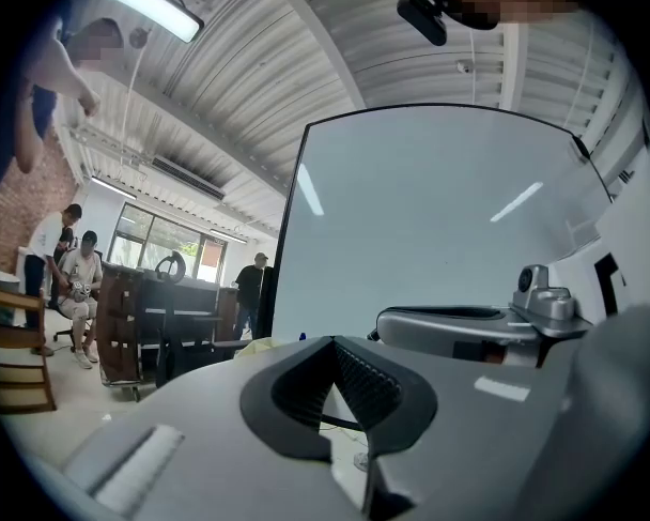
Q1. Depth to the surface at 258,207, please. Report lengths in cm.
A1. about 345.0 centimetres

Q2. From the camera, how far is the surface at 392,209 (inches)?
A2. about 12.8 inches

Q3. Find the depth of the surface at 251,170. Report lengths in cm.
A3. about 212.1 centimetres

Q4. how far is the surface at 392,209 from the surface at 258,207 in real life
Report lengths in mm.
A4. about 3714 millimetres

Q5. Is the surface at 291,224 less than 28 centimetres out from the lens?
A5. no

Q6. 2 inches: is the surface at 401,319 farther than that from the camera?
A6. yes

